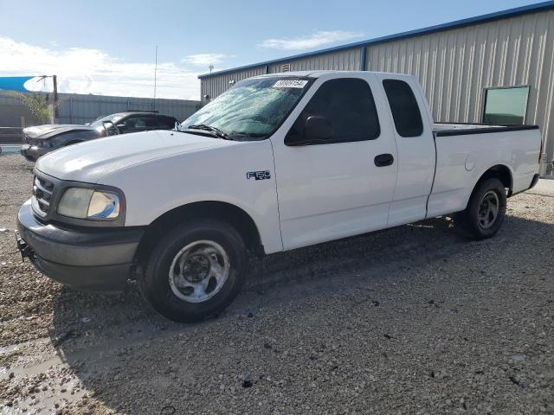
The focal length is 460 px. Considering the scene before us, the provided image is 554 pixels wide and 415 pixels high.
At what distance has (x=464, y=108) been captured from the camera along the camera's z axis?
498 inches

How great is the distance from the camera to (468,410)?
8.45ft

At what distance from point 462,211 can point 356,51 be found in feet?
37.5

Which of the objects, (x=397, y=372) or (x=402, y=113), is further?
(x=402, y=113)

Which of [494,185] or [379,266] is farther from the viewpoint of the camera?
[494,185]

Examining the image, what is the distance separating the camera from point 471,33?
12.2 m

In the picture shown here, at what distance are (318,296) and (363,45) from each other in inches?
514

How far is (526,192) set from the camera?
9625mm

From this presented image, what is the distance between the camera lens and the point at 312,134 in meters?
3.75

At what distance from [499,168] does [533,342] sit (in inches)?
124

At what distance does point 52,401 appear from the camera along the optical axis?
105 inches

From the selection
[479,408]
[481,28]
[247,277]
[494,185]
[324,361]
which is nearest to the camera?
[479,408]

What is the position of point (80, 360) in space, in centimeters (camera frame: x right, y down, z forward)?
(-134, 104, 309)

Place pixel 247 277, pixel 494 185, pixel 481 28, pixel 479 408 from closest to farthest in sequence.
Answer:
pixel 479 408
pixel 247 277
pixel 494 185
pixel 481 28

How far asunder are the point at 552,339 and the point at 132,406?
297 cm

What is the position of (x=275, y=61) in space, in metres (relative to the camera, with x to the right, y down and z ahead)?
(-0.06, -6.30, 19.66)

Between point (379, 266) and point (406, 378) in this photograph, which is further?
point (379, 266)

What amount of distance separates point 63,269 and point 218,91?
2393 cm

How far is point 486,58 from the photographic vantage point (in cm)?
1187

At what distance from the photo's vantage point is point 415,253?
213 inches

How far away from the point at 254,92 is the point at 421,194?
2.08 metres

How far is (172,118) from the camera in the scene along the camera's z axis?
41.0ft

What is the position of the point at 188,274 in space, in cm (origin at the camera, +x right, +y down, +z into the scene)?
(-69, 52, 355)
